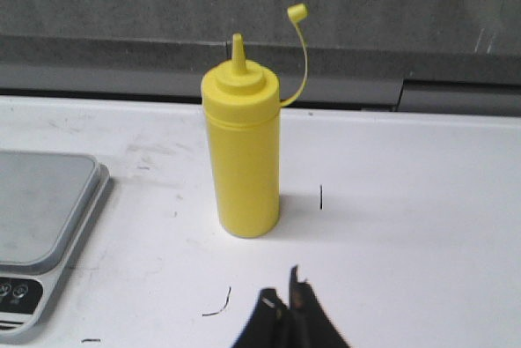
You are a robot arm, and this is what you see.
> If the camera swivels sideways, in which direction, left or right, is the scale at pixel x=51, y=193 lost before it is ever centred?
Right
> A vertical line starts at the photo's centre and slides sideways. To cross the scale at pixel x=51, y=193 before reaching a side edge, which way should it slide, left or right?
Left
